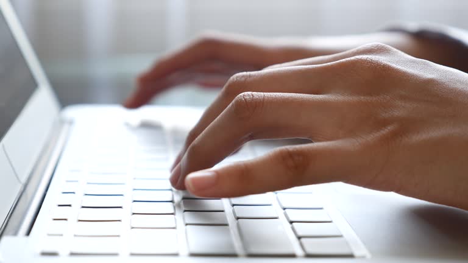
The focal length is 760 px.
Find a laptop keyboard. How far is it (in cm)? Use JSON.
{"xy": [166, 217], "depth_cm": 27.2}
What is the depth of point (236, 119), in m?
0.290
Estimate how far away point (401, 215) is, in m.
0.284
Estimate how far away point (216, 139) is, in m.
0.292
